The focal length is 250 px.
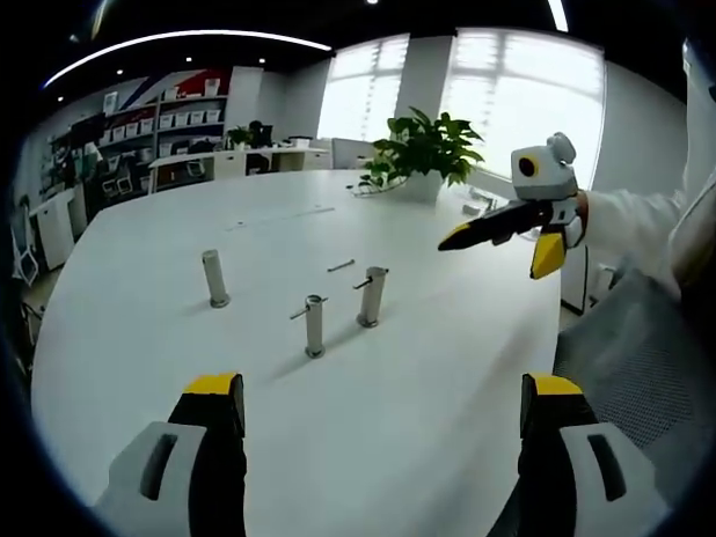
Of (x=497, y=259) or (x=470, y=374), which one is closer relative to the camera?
(x=470, y=374)

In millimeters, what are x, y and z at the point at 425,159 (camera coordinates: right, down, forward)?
(232, -386, 776)

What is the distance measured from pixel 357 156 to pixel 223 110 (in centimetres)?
418.8

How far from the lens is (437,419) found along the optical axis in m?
0.170

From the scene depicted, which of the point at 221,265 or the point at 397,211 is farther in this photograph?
the point at 397,211

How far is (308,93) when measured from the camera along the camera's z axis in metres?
3.844

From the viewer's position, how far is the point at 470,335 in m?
0.268

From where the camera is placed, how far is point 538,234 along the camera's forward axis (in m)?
0.766

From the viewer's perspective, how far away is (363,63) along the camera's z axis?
2.829 m

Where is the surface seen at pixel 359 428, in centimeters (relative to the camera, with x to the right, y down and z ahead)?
(-0.1, 12.4, 16.0)

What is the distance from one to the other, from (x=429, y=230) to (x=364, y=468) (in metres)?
0.541

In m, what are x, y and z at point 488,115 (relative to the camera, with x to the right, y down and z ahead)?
(1.296, -1.592, 1.888)

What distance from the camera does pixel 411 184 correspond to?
2.806 ft

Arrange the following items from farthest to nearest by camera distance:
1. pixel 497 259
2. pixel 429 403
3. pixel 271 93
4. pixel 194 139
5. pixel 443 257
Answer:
pixel 271 93 > pixel 194 139 > pixel 497 259 > pixel 443 257 > pixel 429 403

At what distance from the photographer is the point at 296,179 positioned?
0.953m

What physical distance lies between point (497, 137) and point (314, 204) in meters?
2.268

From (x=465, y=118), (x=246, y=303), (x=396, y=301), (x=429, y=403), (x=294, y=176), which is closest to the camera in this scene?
(x=429, y=403)

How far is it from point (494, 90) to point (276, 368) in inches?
112.30

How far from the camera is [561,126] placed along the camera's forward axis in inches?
54.33

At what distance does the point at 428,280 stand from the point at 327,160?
3.287 metres

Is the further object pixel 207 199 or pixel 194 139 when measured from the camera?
pixel 194 139

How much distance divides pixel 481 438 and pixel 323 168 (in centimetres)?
350.7

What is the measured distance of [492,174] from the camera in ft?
6.734
